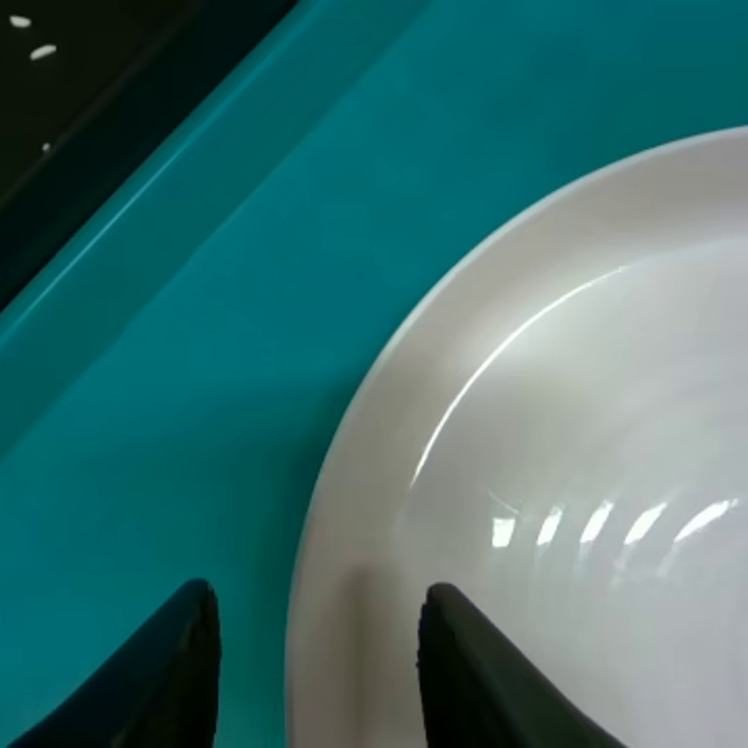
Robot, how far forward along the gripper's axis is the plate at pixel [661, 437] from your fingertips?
42 mm
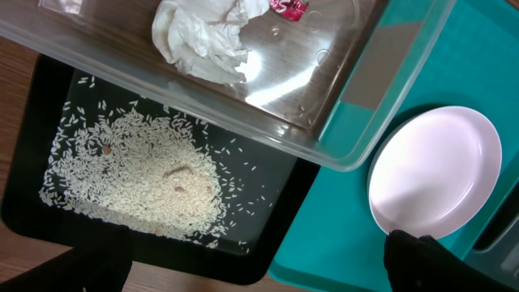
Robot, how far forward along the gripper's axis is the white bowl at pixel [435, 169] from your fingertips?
230 mm
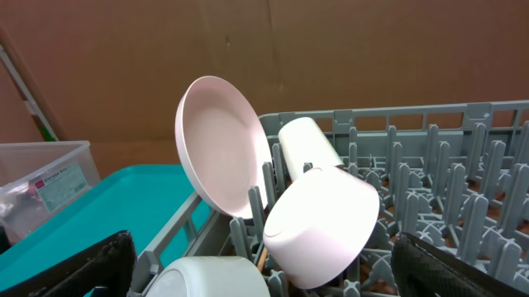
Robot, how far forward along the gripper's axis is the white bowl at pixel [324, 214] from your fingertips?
96 mm
